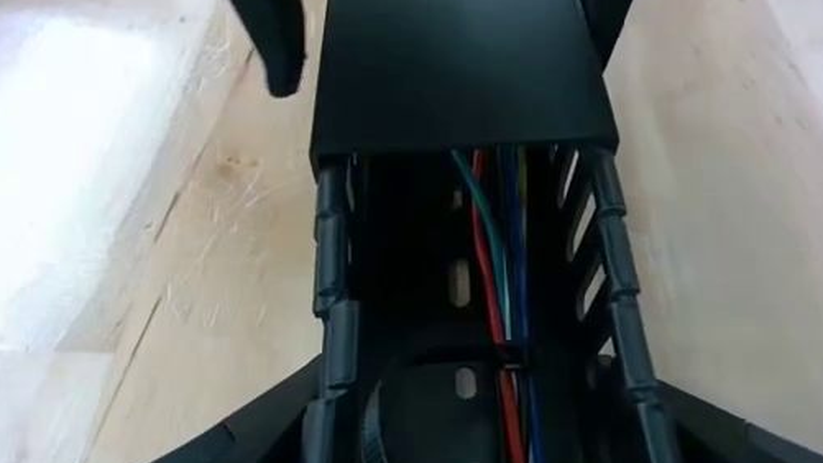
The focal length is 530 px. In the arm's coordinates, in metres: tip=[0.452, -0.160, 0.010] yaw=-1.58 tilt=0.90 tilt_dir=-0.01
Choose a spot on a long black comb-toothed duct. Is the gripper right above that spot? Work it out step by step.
Long black comb-toothed duct: at (332, 297)
Going straight down, the gripper lands at: (466, 383)
Offset right in the picture ≈ -0.023 m
Offset up in the picture ≈ 0.000 m
Picture right, in the arm's axes = (cos(yaw), sin(yaw)) = (cos(-1.58), sin(-1.58)) = (-0.009, -1.000)
Picture up, in the arm's axes = (-sin(yaw), cos(yaw)) = (1.000, -0.009)
Move = offset right × picture right + offset up × picture up = -0.023 × (-0.009, -1.000) + 0.000 × (1.000, -0.009) = (0.000, 0.023) m
Target = tip + move = (0.452, -0.160) + (0.000, 0.023) = (0.452, -0.137) m
Distance to move = √(0.000² + 0.023²) = 0.023 m
Lined up (within 0.02 m)? 0.023 ≥ 0.02, so no
